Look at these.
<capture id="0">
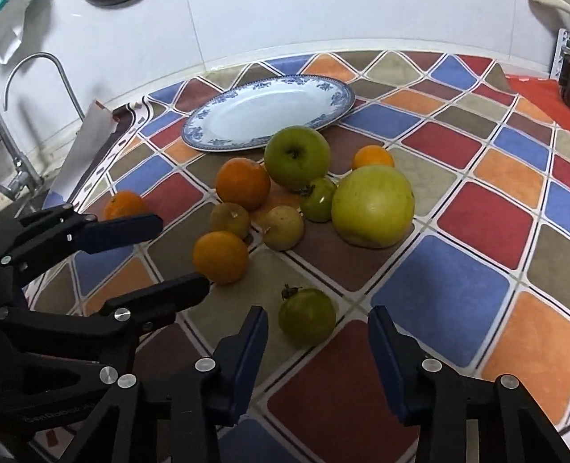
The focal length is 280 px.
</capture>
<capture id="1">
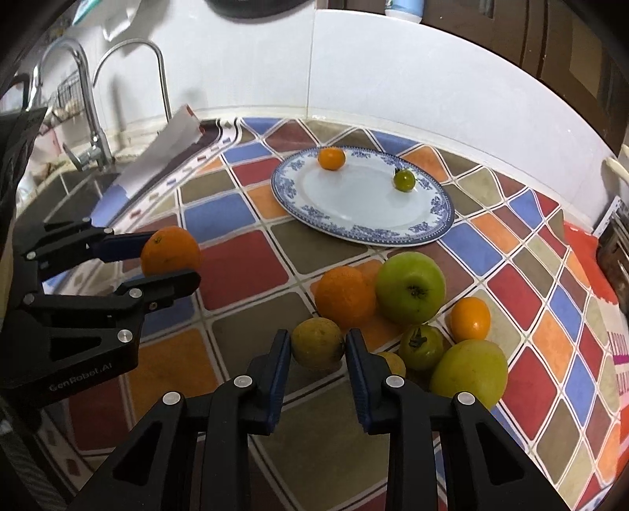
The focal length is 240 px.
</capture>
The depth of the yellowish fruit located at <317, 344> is 107 mm.
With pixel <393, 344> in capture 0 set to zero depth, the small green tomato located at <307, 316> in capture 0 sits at 41 mm.
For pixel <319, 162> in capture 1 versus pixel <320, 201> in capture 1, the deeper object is pixel <319, 162> in capture 1.
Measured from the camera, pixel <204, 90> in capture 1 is 332 mm away.
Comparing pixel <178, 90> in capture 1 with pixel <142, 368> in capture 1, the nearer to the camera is pixel <142, 368> in capture 1.
